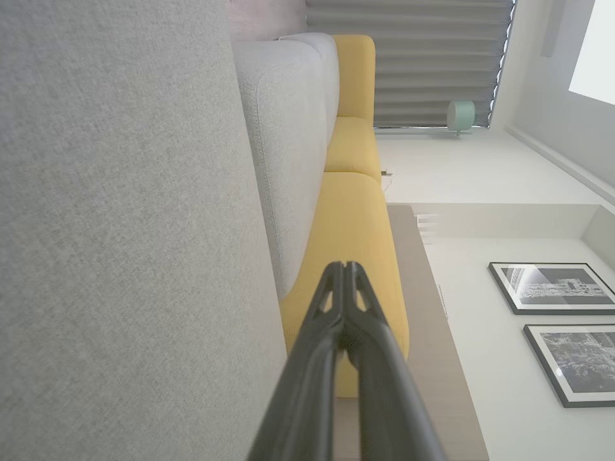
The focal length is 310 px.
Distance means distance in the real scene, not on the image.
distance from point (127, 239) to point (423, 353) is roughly 1094 mm
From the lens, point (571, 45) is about 2531 mm away.
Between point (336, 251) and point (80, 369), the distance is 957 mm.
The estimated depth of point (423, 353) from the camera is 1053 mm.
